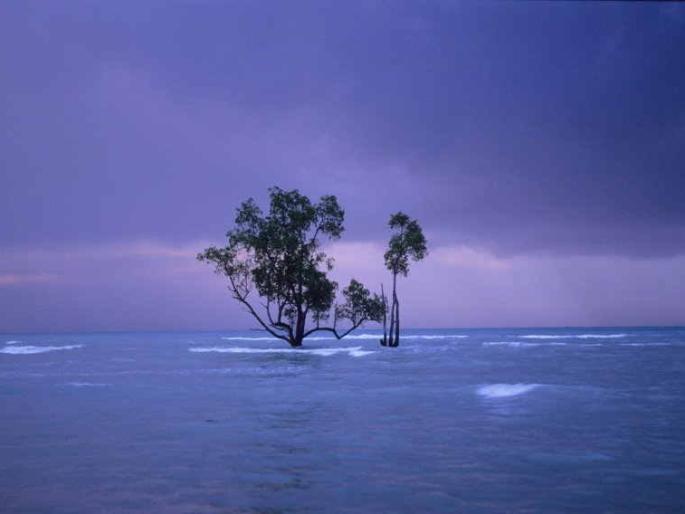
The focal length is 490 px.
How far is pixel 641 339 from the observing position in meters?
78.5

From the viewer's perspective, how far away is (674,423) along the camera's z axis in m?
12.3

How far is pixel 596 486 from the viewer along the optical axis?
753 centimetres

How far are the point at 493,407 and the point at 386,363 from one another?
18443 mm

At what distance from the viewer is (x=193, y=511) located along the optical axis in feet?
21.4

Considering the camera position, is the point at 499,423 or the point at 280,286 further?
the point at 280,286

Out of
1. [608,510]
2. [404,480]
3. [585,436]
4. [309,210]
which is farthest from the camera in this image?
[309,210]

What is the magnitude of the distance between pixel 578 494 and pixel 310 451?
16.0 feet

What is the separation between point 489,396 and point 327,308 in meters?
38.3

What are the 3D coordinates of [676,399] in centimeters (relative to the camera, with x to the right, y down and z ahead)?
(1070, 458, 1590)

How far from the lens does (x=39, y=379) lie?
2572 cm

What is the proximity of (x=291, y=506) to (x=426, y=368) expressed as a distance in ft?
73.8

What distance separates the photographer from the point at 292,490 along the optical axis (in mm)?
7419

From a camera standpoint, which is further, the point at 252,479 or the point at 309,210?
the point at 309,210

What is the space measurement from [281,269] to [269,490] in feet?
139

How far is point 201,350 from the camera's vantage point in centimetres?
5736

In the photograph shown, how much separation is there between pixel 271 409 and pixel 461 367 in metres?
16.4

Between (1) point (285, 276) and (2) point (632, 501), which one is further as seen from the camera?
(1) point (285, 276)

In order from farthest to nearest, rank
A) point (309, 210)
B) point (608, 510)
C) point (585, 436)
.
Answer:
point (309, 210) > point (585, 436) > point (608, 510)

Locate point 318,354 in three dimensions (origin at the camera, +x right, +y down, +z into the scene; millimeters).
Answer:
(-2121, 8764, 44357)

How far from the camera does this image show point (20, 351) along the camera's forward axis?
60795 millimetres

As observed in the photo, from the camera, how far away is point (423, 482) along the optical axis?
7.70 metres

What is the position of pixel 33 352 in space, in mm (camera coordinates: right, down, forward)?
(-36635, 11364, 58379)
